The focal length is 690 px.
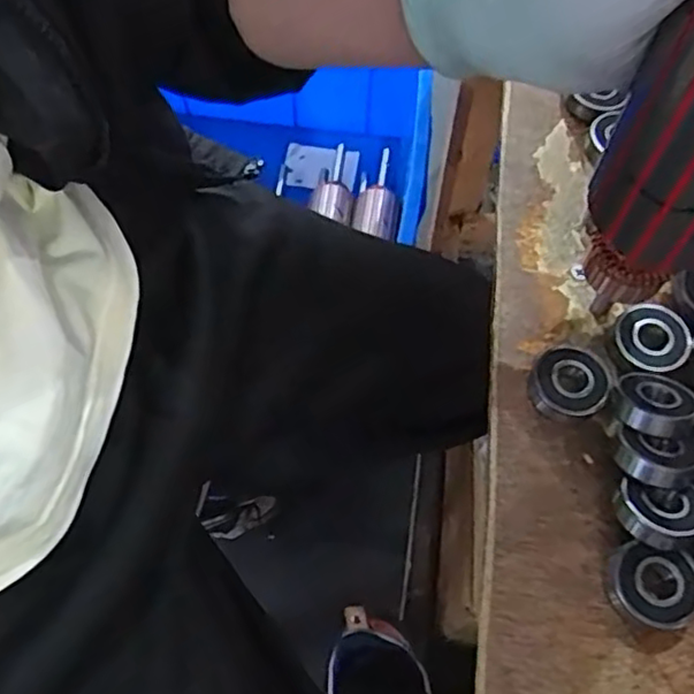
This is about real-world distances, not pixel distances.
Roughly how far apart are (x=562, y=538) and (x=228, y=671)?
0.632 feet

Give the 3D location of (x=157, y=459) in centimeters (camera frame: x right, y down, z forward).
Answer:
(-9.4, 5.6, 34.3)

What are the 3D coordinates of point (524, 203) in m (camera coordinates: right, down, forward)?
(0.084, -0.069, 0.332)

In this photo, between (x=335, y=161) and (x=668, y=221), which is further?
(x=335, y=161)

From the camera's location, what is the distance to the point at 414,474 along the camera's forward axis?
93.3 cm

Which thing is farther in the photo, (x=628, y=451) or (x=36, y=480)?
(x=36, y=480)

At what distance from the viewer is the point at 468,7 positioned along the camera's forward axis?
8.22 inches

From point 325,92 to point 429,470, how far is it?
501 millimetres

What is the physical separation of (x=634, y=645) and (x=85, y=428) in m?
0.252

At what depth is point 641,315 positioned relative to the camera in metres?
0.295

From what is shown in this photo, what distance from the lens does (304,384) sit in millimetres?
542

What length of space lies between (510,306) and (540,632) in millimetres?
134

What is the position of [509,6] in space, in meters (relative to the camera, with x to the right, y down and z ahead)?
(0.045, -0.095, 0.195)

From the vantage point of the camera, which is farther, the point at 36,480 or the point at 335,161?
the point at 335,161

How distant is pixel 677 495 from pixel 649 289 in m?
0.077

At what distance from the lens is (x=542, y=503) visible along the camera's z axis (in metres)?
0.265

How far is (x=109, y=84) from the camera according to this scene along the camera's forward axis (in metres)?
0.277

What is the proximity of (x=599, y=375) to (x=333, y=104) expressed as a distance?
2.255 feet

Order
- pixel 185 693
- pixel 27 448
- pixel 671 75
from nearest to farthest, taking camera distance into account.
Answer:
pixel 671 75 < pixel 27 448 < pixel 185 693

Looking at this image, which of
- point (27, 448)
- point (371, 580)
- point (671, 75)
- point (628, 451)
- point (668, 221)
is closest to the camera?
point (671, 75)

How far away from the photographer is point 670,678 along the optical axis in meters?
0.236

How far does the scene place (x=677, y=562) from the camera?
245 millimetres

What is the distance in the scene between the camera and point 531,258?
0.318m
